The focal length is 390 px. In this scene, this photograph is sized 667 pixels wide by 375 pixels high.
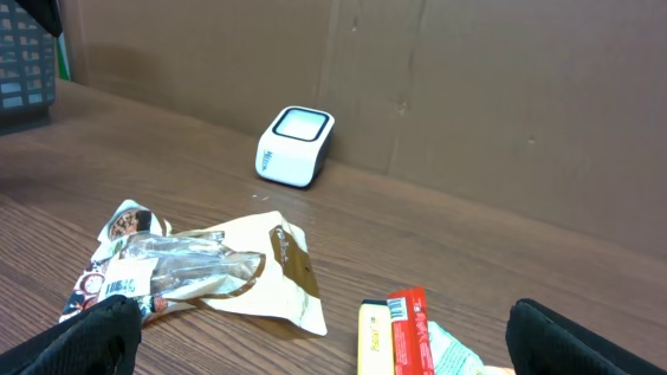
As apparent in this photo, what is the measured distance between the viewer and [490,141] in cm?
57.2

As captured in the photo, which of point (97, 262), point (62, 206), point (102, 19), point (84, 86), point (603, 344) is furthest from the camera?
point (84, 86)

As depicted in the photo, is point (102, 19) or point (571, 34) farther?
point (102, 19)

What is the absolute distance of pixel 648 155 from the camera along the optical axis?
0.499m

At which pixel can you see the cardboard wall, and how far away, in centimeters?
[484, 83], 54.7 centimeters

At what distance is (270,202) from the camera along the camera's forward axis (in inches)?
20.36

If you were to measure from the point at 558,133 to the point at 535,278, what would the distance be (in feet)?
0.700

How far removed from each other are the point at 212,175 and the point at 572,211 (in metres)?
0.529

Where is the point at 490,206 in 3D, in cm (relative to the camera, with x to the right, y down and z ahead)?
(24.5, 2.9, 60.6)

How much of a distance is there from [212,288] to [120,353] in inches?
10.02

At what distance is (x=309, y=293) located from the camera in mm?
361

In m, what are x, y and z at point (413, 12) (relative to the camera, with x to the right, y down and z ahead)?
(0.116, -0.255, 0.552)

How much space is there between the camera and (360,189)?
591 mm

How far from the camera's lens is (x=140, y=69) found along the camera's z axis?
32.15 inches

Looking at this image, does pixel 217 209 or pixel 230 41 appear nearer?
pixel 217 209

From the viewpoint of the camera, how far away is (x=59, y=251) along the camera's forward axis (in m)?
0.371

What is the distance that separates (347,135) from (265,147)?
0.171 m

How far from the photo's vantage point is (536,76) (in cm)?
51.8
